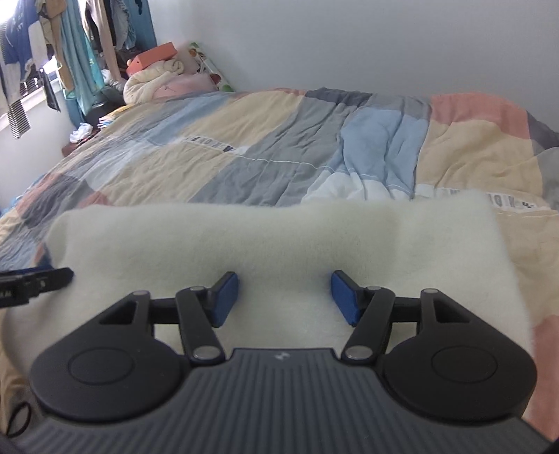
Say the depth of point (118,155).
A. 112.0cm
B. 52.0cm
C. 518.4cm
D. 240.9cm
B.
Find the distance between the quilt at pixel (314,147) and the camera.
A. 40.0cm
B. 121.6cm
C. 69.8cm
A.
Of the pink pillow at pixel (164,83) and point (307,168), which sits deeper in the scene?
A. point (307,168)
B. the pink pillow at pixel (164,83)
B.
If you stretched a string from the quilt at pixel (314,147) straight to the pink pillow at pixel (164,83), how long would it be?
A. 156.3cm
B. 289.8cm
A.
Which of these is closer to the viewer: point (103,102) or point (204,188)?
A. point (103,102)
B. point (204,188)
B.
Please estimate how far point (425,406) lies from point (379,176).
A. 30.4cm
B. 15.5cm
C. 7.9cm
A.
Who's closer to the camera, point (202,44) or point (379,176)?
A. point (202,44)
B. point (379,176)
B.
